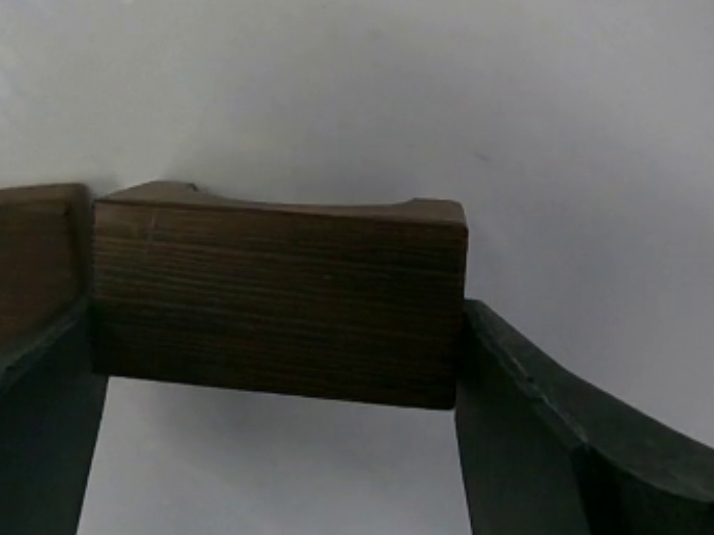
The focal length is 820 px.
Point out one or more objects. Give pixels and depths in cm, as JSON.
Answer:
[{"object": "dark brown cube", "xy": [1, 263], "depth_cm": 14.2}, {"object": "dark brown block", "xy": [277, 300], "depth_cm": 13.2}]

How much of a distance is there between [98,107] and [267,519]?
0.323ft

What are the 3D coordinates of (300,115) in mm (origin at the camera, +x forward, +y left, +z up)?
(154, 11, 29)

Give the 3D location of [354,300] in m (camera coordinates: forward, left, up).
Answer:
(0.131, 0.000, -0.005)

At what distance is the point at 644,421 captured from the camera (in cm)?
9.3

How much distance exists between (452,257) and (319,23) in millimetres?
52

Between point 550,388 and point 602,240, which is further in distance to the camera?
point 602,240

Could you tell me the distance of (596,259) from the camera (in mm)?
172

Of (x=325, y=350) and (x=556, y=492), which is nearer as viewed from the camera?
(x=556, y=492)

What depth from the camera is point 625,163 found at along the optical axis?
0.541ft

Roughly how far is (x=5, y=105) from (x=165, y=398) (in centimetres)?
6.8

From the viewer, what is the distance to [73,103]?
149 mm

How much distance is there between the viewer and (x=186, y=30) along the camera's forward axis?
0.480 feet

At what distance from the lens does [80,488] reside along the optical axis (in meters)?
0.130

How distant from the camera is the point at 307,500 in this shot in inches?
7.35

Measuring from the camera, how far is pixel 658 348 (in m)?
0.181

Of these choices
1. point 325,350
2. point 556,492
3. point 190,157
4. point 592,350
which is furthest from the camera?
point 592,350

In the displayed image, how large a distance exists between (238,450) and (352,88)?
82 millimetres
